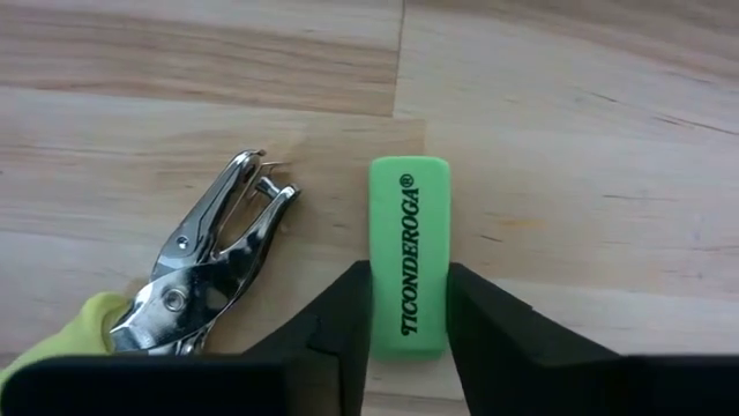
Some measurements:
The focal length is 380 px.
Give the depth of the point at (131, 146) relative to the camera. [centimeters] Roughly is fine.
11 centimeters

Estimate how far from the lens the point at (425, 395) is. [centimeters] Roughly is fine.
11 centimeters

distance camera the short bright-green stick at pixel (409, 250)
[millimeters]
96 millimeters

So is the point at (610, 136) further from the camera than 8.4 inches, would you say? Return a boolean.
False

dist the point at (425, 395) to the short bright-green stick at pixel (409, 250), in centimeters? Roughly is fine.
4 centimeters

